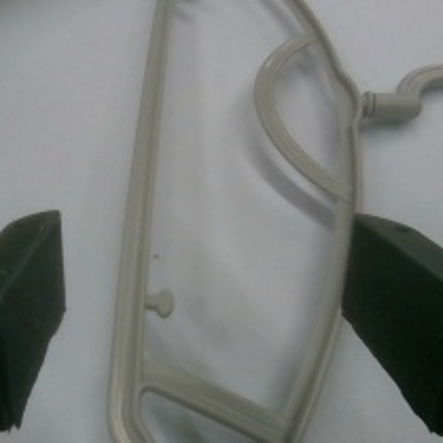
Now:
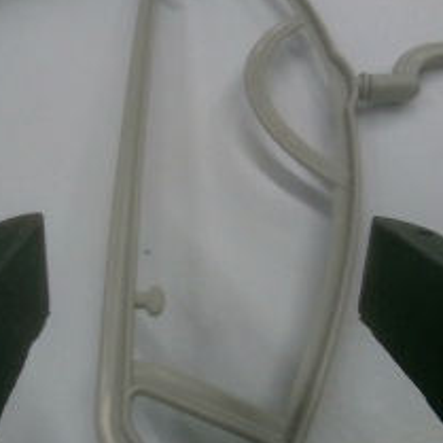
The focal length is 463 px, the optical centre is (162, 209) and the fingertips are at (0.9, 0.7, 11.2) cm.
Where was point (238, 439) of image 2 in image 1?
[240, 436]
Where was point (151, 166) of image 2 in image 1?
[162, 174]
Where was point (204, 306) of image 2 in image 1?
[210, 309]
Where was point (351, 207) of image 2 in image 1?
[352, 220]
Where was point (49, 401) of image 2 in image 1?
[62, 396]
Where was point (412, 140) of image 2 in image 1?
[412, 159]
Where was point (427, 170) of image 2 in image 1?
[426, 188]
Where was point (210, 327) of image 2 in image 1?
[215, 330]
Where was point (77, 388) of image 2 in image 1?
[89, 384]
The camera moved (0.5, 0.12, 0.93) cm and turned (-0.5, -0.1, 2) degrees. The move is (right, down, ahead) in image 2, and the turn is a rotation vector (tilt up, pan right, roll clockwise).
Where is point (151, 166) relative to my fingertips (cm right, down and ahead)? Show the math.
In image 1: (162, 174)
Lens distortion: small
Corrected for the turn = (162, 174) rotated by (0.5, 0.1, -2) degrees = (162, 170)
Shift in x = 162 − 151 = 11 px
Pixels from centre = 162 − 162 = 0 px
Depth = (focal length × move right − pixels from centre × move ahead) / shift = (463 × 0.5 − 0 × 0.93) / 11 = (231.5 − 0) / 11 = 231.5 / 11 = 21.0 cm
Right of the camera = (x − centre x) × depth / focal length = (151 − 162) × 21.0 / 463 = -0.5 cm
Down from the camera = (y − centre y) × depth / focal length = (166 − 209) × 21.0 / 463 = -2.0 cm
From the fingertips = (right, down, depth) − fingertips = (-0.5, -2.0, 21.0) − (0.9, 0.7, 11.2) = (-1.4, -2.7, 9.8) cm
Between the fingers? no
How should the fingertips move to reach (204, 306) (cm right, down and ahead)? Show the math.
In image 1: (210, 309)
Lens distortion: small
Corrected for the turn = (210, 309) rotated by (0.5, 0.1, -2) degrees = (214, 303)
Shift in x = 214 − 204 = 10 px
Pixels from centre = 214 − 162 = 52 px
Depth = (focal length × move right − pixels from centre × move ahead) / shift = (463 × 0.5 − 52 × 0.93) / 10 = (231.5 − 48.36) / 10 = 183.14 / 10 = 18.3 cm
Right of the camera = (x − centre x) × depth / focal length = (204 − 162) × 18.3 / 463 = 1.7 cm
Down from the camera = (y − centre y) × depth / focal length = (306 − 209) × 18.3 / 463 = 3.8 cm
From the fingertips = (right, down, depth) − fingertips = (1.7, 3.8, 18.3) − (0.9, 0.7, 11.2) = (0.8, 3.1, 7.1) cm
Between the fingers? no
